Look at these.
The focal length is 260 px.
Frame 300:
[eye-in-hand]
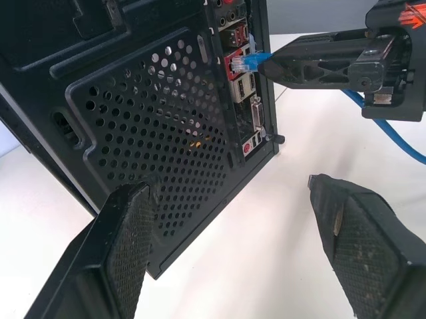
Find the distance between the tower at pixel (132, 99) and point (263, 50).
The distance of the tower at pixel (132, 99) from point (263, 50) is about 135 mm.
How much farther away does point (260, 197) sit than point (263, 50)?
Relative to the camera, point (260, 197) is deeper than point (263, 50) by 37 mm.
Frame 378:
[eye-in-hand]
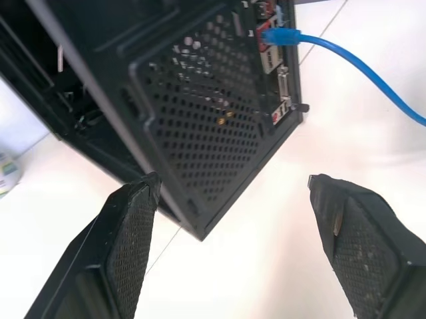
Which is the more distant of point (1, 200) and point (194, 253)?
Measured from the camera, the farther of point (1, 200) and point (194, 253) is point (1, 200).
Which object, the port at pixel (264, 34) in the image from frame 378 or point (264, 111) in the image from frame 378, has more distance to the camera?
Measured from the camera, the farther of the port at pixel (264, 34) in the image from frame 378 and point (264, 111) in the image from frame 378 is point (264, 111) in the image from frame 378.
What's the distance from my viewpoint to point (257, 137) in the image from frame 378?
The photo places point (257, 137) in the image from frame 378 at a depth of 260 mm.
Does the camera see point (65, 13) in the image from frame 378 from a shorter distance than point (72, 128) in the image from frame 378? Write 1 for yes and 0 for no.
1
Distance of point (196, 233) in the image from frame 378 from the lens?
Looking through the camera, point (196, 233) in the image from frame 378 is about 239 mm away.
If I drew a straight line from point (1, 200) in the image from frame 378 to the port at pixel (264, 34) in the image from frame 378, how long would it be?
Measured in 3D, the distance from point (1, 200) in the image from frame 378 to the port at pixel (264, 34) in the image from frame 378 is 468 mm.
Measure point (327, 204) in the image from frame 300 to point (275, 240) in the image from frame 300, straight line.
The distance separating point (327, 204) in the image from frame 300 and point (275, 240) in the image from frame 300 is roughly 151 mm.
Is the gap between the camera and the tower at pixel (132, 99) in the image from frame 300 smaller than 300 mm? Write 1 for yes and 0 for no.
1
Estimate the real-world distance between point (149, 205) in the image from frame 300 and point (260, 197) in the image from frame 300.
A straight line from point (149, 205) in the image from frame 300 to point (260, 197) in the image from frame 300 would be 189 mm long.
